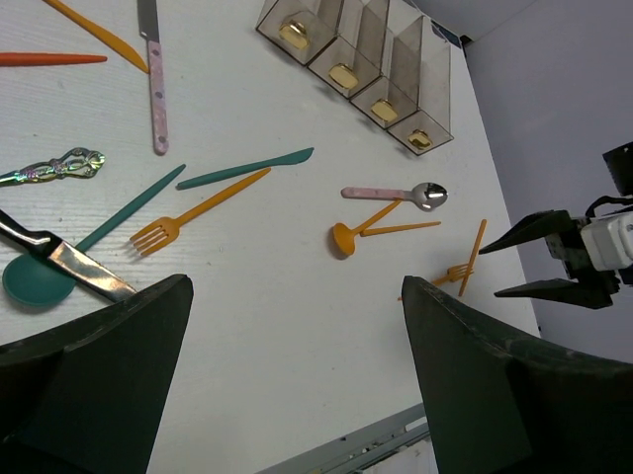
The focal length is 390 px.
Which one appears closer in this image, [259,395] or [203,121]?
[259,395]

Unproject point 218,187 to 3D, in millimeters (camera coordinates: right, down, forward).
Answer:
(-90, -53, 386)

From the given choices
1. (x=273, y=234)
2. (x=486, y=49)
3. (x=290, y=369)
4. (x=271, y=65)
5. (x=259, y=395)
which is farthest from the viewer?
(x=486, y=49)

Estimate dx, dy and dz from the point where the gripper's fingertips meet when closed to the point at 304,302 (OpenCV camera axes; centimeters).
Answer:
(0.0, 4.9, 26.7)

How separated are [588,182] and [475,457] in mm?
838

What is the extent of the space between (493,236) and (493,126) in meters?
0.30

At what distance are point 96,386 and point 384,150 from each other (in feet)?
1.78

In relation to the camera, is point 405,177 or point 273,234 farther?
point 405,177

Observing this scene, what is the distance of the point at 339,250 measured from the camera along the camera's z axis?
468 millimetres

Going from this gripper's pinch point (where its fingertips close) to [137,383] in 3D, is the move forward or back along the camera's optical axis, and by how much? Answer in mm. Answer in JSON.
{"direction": "back", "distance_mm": 43}

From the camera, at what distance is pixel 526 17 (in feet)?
2.69

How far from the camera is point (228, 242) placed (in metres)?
0.38

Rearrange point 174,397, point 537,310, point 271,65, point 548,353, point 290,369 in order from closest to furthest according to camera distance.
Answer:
point 548,353 → point 174,397 → point 290,369 → point 271,65 → point 537,310

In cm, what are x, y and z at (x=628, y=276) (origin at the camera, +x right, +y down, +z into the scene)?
(27.7, 3.1, 33.3)

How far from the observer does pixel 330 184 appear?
487 mm

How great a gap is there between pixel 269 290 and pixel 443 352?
0.981 feet

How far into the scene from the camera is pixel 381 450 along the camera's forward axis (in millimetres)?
434

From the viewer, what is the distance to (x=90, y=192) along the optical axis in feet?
1.02

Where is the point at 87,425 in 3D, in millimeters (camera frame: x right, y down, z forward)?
(-48, 40, 83)

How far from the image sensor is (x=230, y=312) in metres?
0.36

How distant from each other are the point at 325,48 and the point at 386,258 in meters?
0.28

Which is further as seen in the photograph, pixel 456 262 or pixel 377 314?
pixel 456 262

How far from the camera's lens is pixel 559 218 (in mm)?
395

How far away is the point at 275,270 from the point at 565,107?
72.2 centimetres

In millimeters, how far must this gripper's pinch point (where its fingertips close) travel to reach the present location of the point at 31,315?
226

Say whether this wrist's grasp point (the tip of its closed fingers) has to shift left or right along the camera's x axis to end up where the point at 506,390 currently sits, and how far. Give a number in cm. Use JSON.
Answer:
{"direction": "right", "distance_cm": 4.2}

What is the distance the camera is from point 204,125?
1.292ft
